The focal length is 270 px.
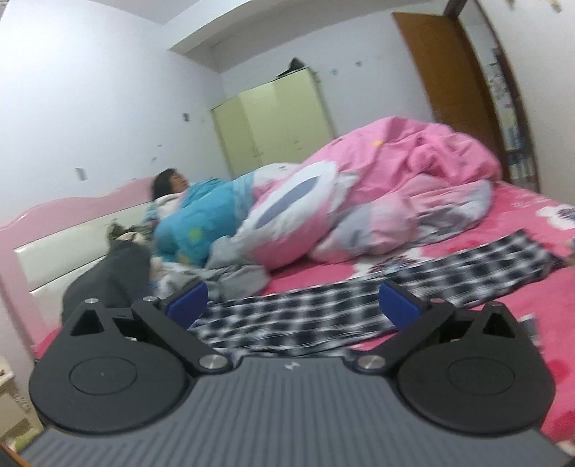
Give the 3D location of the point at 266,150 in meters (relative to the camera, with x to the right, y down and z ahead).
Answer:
(-0.242, -0.677, 2.433)

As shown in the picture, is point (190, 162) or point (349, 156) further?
point (190, 162)

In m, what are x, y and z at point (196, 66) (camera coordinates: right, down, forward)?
(-1.048, -1.704, 2.440)

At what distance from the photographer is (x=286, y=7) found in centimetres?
225.1

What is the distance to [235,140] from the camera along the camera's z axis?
8.281 ft

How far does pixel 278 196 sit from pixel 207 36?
2482mm

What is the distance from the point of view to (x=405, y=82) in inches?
87.57

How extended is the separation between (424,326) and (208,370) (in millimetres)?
61

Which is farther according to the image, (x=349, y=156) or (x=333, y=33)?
(x=333, y=33)

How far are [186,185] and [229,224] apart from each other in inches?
30.23

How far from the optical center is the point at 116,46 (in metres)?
1.451

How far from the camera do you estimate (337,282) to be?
0.667 meters

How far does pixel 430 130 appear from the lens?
3.518 feet

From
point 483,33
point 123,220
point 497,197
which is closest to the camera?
point 497,197

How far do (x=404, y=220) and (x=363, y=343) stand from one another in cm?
39.5

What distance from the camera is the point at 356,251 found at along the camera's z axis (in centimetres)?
72.6

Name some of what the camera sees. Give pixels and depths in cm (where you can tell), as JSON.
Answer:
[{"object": "wooden door", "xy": [442, 72], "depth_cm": 189.3}, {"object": "blue quilt", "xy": [201, 219], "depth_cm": 94.4}, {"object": "pink headboard", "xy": [54, 216]}, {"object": "heaped pink quilt", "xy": [413, 169], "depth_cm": 92.6}, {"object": "person", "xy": [169, 183], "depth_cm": 148.9}]

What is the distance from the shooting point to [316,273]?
77.5cm
